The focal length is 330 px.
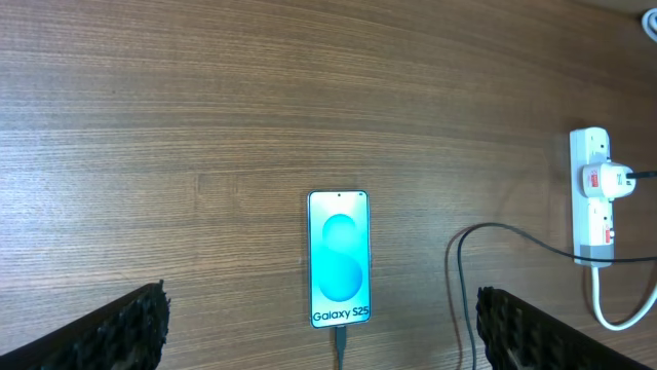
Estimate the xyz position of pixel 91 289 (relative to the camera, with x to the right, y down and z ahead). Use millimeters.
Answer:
(-211, 92, 293)

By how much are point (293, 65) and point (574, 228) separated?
1.562ft

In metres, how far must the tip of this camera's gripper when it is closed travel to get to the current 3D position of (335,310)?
0.28

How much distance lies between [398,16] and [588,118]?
14.30 inches

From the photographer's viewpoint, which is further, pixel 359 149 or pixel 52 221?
pixel 359 149

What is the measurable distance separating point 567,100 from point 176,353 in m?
0.63

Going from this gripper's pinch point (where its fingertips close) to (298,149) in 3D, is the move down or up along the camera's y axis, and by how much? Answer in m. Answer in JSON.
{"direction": "up", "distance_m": 0.074}

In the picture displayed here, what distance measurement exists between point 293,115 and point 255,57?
7.3cm

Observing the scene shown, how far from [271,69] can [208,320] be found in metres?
0.27

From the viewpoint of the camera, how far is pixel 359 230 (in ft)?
1.22

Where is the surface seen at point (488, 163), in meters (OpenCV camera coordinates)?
(0.217, -0.030, 0.453)

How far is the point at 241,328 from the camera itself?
333mm

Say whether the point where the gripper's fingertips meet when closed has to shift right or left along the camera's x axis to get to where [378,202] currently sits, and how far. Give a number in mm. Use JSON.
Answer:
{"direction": "right", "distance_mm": 59}

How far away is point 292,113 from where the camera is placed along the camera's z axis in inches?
14.34

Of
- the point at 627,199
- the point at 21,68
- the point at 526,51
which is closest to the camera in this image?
the point at 21,68

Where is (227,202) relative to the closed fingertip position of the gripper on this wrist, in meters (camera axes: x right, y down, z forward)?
(-0.102, -0.017, 0.241)

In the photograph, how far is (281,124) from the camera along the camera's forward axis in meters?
0.36

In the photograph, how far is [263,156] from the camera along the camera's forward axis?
35.1cm

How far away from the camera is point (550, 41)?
0.51 m

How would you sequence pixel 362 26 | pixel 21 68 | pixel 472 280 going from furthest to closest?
1. pixel 472 280
2. pixel 362 26
3. pixel 21 68

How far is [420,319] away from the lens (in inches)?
15.84

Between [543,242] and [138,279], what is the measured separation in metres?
0.52

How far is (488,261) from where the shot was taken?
0.44 meters

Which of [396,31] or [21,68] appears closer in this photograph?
[21,68]

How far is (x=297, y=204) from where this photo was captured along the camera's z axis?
36.0 centimetres

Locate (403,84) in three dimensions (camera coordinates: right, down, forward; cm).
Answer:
(9.3, -12.6, 41.5)
